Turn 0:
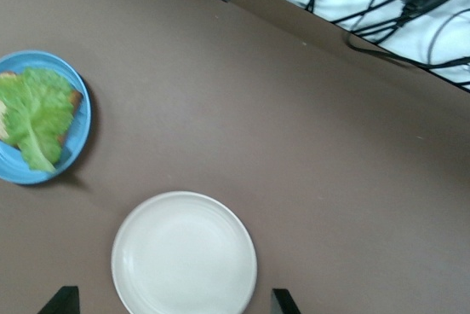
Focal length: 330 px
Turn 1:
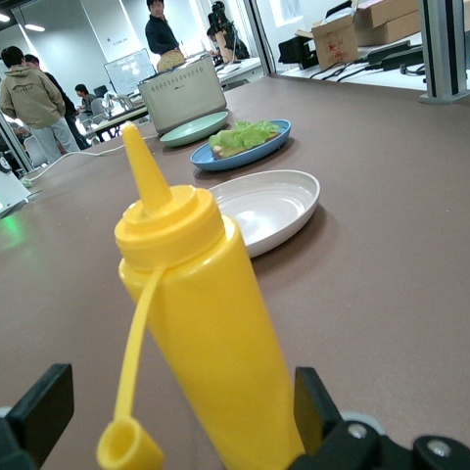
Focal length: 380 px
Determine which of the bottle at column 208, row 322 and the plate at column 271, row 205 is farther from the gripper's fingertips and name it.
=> plate
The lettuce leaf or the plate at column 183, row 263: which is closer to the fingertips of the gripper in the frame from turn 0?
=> plate
